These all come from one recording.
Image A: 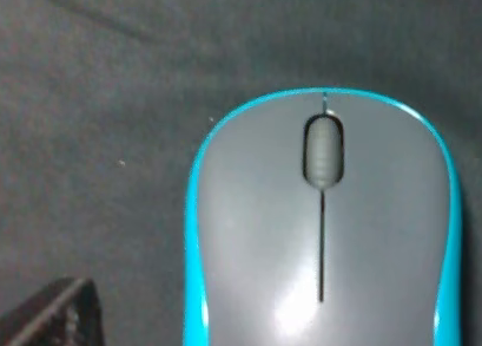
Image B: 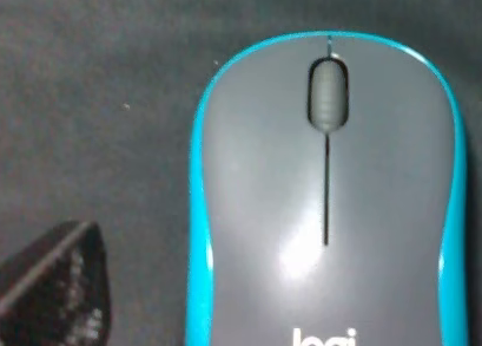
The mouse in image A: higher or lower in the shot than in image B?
Lower.
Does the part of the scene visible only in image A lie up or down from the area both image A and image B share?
Up.
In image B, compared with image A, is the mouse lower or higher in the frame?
Higher.
